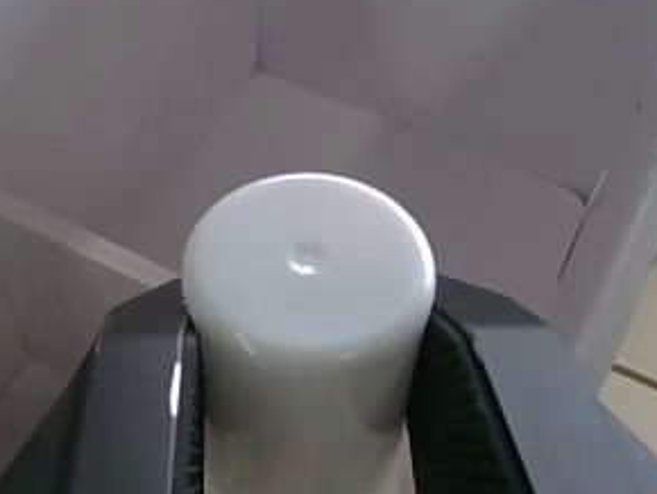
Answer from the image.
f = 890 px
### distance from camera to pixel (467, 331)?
8.0 cm

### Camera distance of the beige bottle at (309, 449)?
9.0 cm

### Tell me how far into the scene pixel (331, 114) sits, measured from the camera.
26.5 cm

